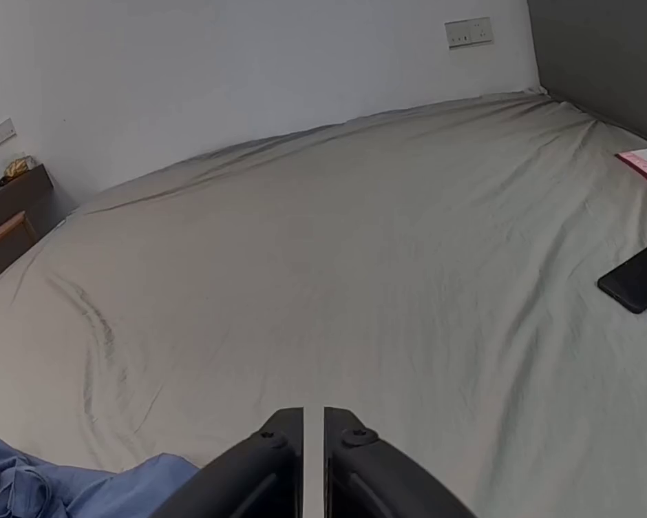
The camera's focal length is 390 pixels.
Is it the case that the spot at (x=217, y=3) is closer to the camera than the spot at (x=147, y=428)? no
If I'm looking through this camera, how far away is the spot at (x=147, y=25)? Estimated at 1247 mm.
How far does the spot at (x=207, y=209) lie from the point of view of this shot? Approximately 998 mm.
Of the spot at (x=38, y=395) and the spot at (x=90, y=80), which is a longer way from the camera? My answer is the spot at (x=90, y=80).
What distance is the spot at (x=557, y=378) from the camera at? About 341 mm.
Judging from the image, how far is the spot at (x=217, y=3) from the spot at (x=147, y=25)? 301 mm
